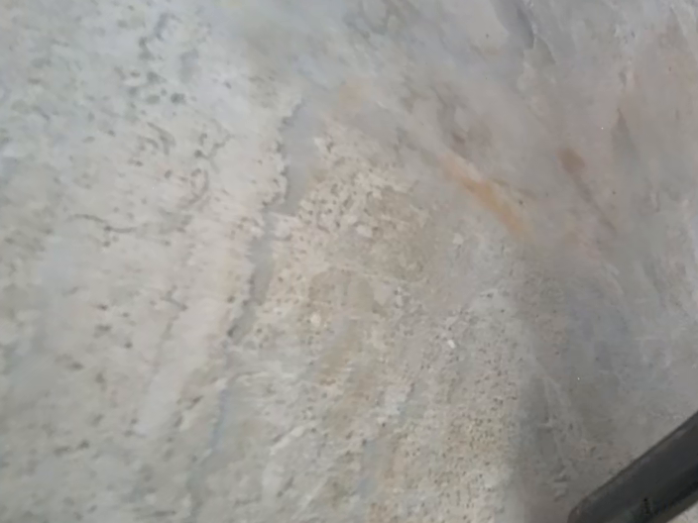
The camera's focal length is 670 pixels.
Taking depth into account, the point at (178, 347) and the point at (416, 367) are 4.7 cm apart.
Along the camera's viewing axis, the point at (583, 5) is 23.4 cm out.
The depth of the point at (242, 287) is 12.3 cm.
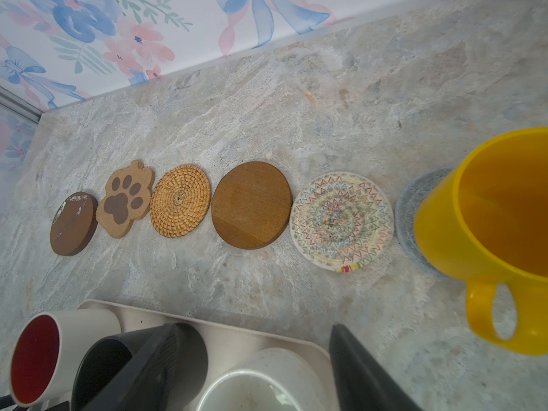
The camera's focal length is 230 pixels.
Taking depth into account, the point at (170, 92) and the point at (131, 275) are 31.0 cm apart.
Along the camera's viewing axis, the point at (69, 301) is 34.3 cm out.
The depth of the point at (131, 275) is 32.3 cm.
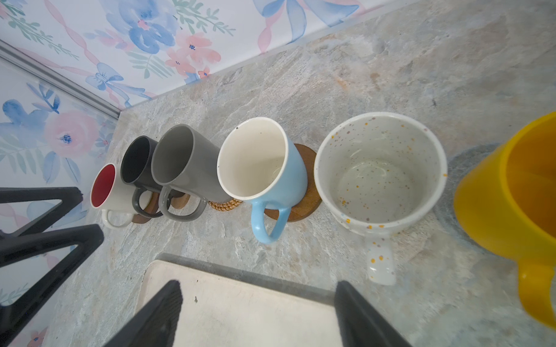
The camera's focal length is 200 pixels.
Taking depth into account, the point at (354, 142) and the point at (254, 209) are 11.7 cm apart.
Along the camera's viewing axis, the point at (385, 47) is 31.0 cm out.
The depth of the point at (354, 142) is 21.3 cm.
